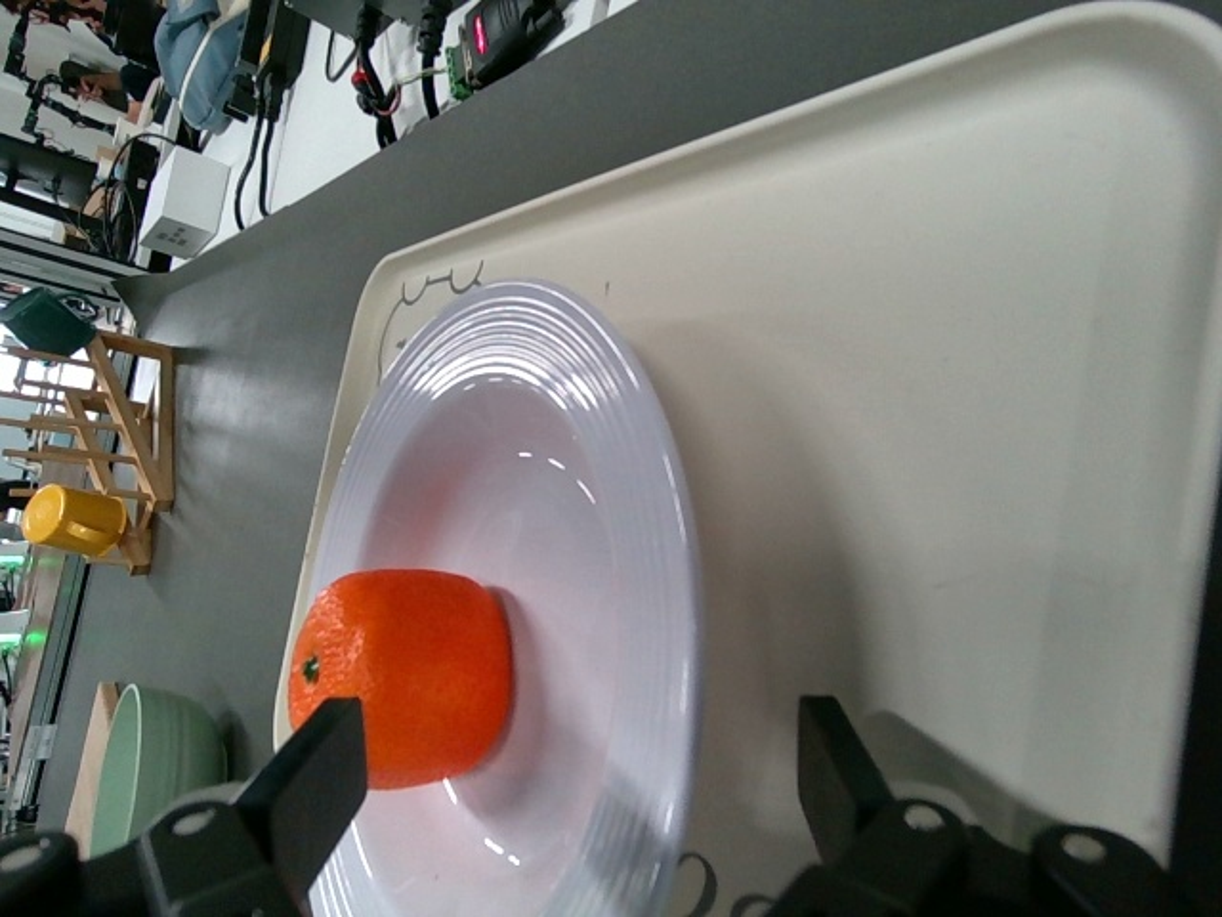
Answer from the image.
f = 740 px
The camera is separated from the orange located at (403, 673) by 21 centimeters.
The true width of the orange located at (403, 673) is 7 centimeters.
